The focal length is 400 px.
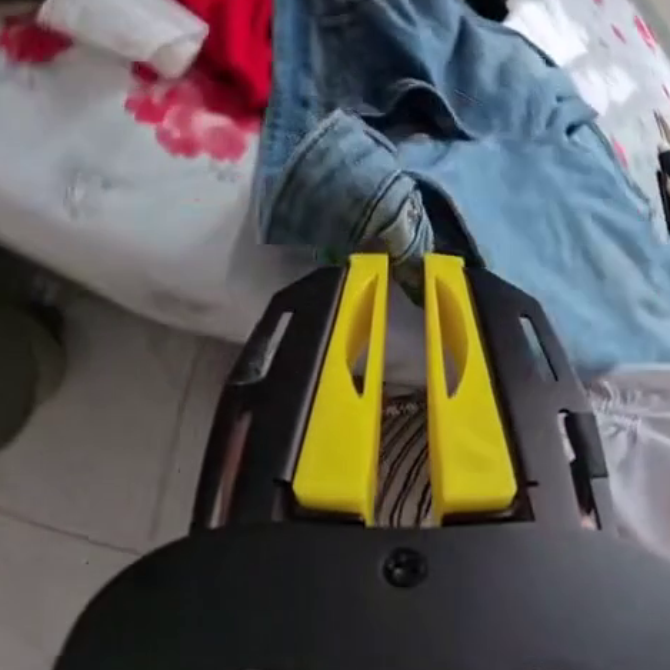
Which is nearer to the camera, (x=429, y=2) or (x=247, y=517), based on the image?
(x=247, y=517)

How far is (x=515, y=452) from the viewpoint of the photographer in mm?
70

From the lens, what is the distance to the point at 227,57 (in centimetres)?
27.0

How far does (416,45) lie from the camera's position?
29.9 cm

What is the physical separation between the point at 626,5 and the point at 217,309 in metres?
1.897

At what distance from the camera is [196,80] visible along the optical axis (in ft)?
0.947

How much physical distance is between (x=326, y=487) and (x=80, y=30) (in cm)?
35.1

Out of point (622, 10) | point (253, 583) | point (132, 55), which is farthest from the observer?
point (622, 10)

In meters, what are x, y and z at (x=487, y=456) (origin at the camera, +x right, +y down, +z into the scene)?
(0.027, 0.023, 0.069)

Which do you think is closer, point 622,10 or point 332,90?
point 332,90

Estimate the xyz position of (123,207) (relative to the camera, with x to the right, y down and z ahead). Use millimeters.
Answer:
(-157, -84, 266)

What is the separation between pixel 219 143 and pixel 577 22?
1018 mm

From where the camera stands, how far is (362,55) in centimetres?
31.8

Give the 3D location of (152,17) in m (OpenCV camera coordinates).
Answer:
(-0.158, -0.233, 0.237)

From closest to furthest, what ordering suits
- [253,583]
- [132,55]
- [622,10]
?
[253,583] → [132,55] → [622,10]

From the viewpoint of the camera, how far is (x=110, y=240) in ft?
0.877

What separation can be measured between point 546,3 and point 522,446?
1030 millimetres

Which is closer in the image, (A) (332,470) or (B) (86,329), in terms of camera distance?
(A) (332,470)

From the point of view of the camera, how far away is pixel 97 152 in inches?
9.95

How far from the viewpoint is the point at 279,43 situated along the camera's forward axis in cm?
30.1

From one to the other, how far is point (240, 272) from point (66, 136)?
0.563 ft

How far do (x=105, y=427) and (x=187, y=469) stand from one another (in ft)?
0.750

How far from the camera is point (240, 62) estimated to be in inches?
10.88
